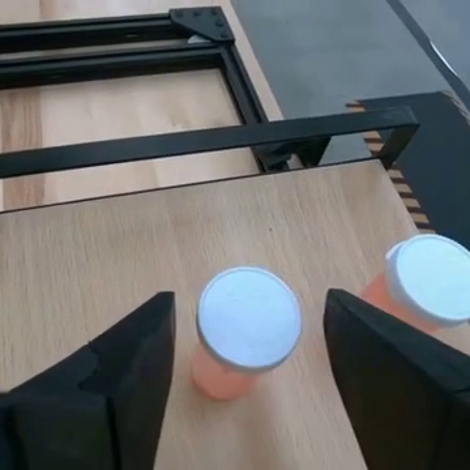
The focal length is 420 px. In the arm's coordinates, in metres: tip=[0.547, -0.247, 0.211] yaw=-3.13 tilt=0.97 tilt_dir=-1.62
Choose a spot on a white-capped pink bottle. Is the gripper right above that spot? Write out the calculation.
White-capped pink bottle: pixel (246, 333)
Spot straight below the gripper: (251, 308)
Offset right in the picture ≈ -0.002 m
Offset up in the picture ≈ -0.009 m
Picture right, in the arm's axes = (cos(yaw), sin(yaw)) = (cos(-3.13), sin(-3.13)) = (-1.000, -0.012)
Picture up, in the arm's axes = (-sin(yaw), cos(yaw)) = (0.012, -1.000)
Move = offset right * picture right + offset up * picture up = -0.002 * (-1.000, -0.012) + (-0.009) * (0.012, -1.000) = (0.002, 0.009) m
Goal = tip + move = (0.547, -0.247) + (0.002, 0.009) = (0.549, -0.238) m
Length of the move = sqrt(0.002^2 + 0.009^2) = 0.009 m
Lined up (within 0.02 m)? 0.009 < 0.02, so yes
